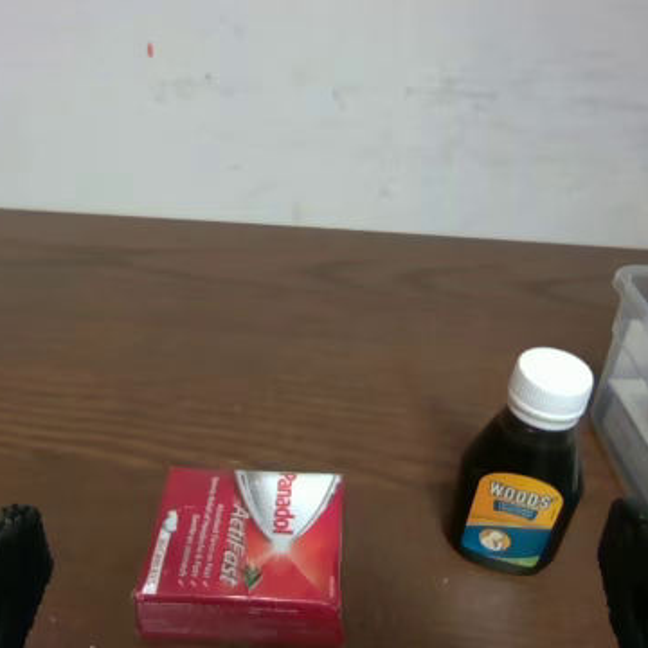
Operator: The bottle at (519, 474) within 7 centimetres of the fingers' ends? (yes/no)
Robot: No.
Operator: Distance the end effector must still advance to come level with the red box at (240, 584)? Spell it out.
Robot: Ten centimetres.
Operator: sideways offset the white cap at (551, 380) vs gripper
Spell it out.
Robot: Right: ten centimetres.
Operator: How much should the claw move across and up or down to aim at the red box at (240, 584)? Spell it out.
Robot: Left: three centimetres / down: thirteen centimetres.
Operator: Robot self-check: advance 8 centimetres in gripper direction; still short of the white cap at (551, 380)? (yes/no)
Robot: Yes.
